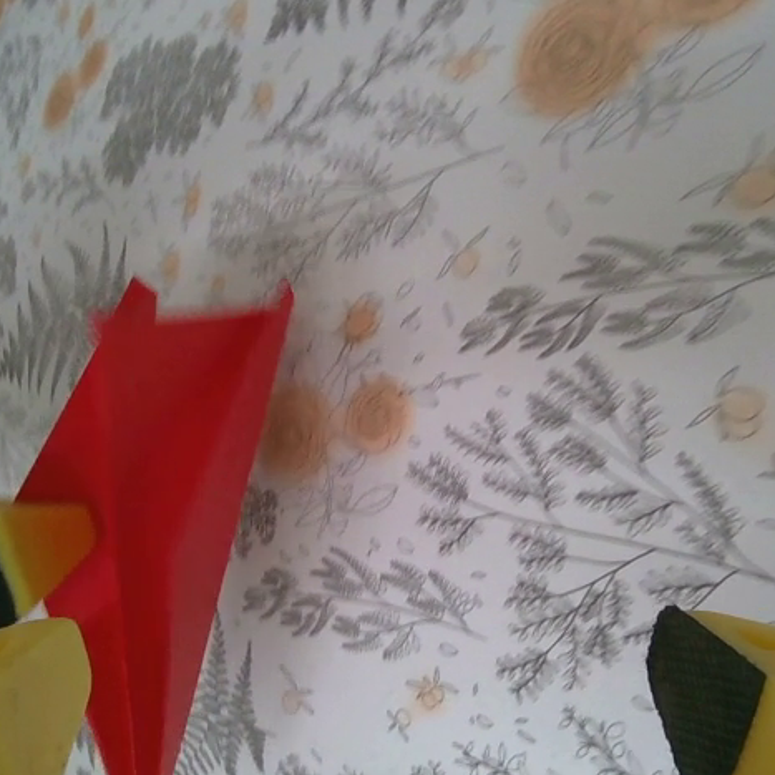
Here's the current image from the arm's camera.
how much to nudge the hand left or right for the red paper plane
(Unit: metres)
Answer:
0.073 metres left.
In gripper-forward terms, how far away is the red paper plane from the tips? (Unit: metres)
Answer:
0.125 metres.
